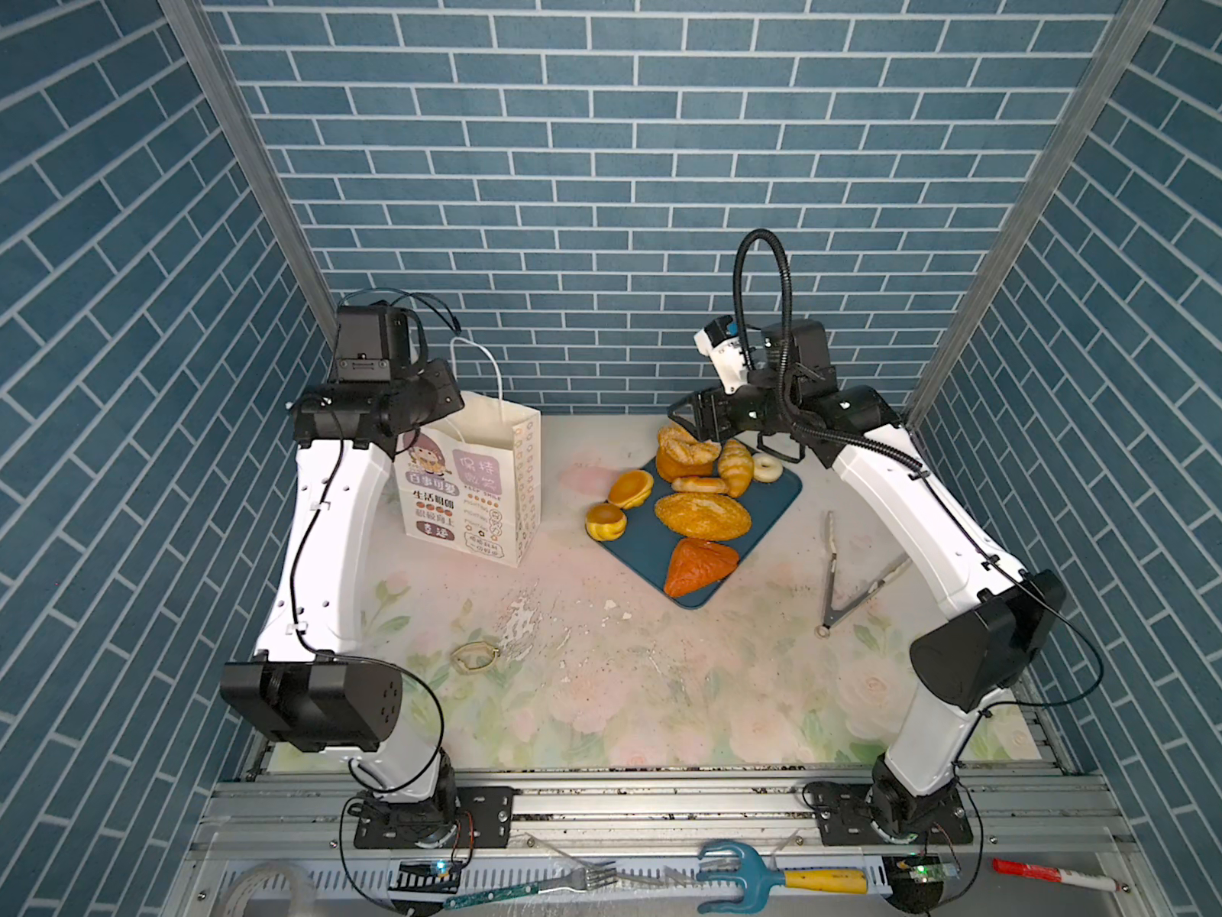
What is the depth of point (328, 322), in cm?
107.0
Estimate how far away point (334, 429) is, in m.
0.468
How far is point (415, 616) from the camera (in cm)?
94.9
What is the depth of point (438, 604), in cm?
96.5
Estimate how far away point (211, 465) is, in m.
0.777
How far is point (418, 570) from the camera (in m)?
1.006
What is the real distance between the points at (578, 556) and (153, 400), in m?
0.646
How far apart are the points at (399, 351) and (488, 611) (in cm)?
52.5
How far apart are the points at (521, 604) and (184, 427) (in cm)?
53.9
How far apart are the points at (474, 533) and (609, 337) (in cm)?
46.8
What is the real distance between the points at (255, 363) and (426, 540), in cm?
38.7
